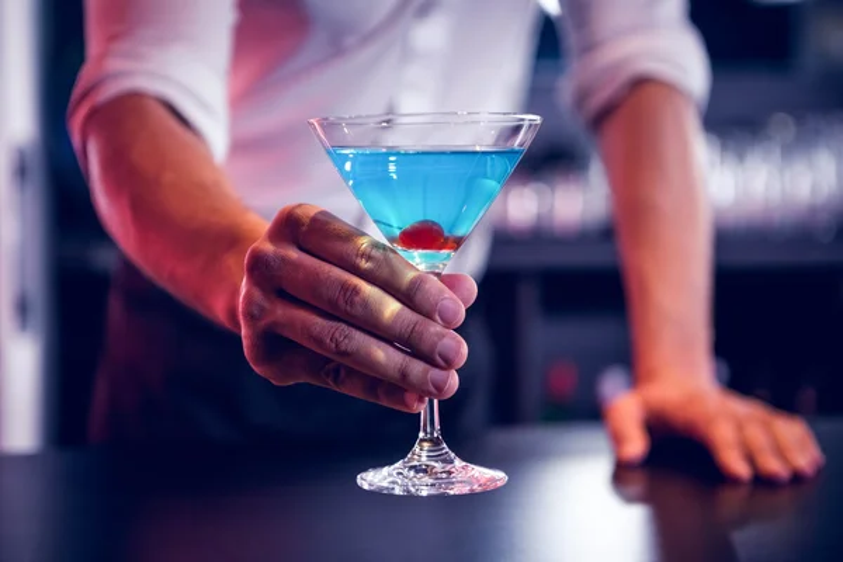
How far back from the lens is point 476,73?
From where the picture was taken, point 476,73 is about 119.8 cm away.
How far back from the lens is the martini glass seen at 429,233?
From where the picture was taken, the martini glass seen at 429,233 is about 86.1 cm away.
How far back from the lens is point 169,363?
From where the picture was taken, point 169,363 is about 117.6 cm away.
